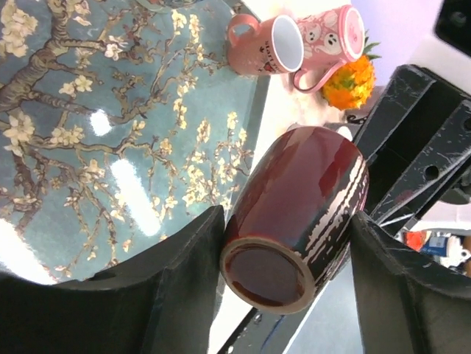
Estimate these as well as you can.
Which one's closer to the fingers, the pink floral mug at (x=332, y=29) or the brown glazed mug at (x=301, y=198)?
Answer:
the brown glazed mug
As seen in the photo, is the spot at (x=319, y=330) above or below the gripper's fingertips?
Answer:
below
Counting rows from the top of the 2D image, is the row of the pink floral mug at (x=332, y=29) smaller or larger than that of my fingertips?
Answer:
smaller
